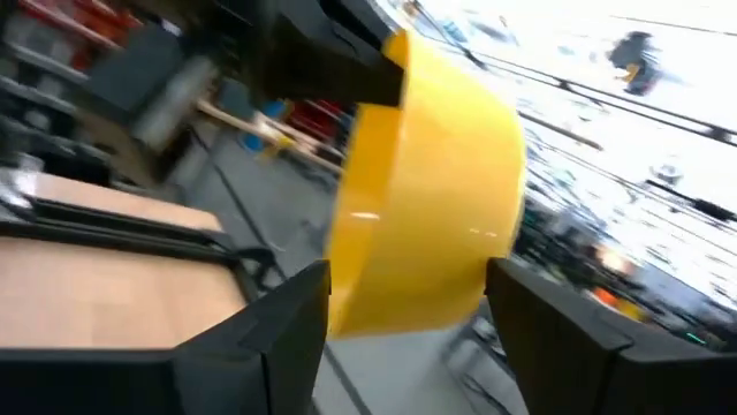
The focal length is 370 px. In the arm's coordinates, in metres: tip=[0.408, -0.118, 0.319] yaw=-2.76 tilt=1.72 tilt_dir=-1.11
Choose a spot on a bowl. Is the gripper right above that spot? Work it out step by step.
Bowl: pixel (432, 183)
Going straight down, the gripper lands at: (405, 273)
Error right in the image ≈ -0.007 m (measured parallel to the ground, though from here the point appears right of the landing spot)
Error up in the image ≈ 0.001 m
Image right, in the arm's axes = (cos(yaw), sin(yaw)) = (cos(-2.76), sin(-2.76)) = (-0.928, -0.372)
Image up, in the arm's axes = (-sin(yaw), cos(yaw)) = (0.372, -0.928)
Move = error right · image right + error up · image up = -0.007 · (-0.928, -0.372) + 0.001 · (0.372, -0.928) = (0.007, 0.002) m
Goal = tip + move = (0.408, -0.118) + (0.007, 0.002) = (0.415, -0.116) m
Length of the move = √(0.007² + 0.002²) = 0.007 m
Lined up (within 0.02 m)? 0.007 < 0.02, so yes
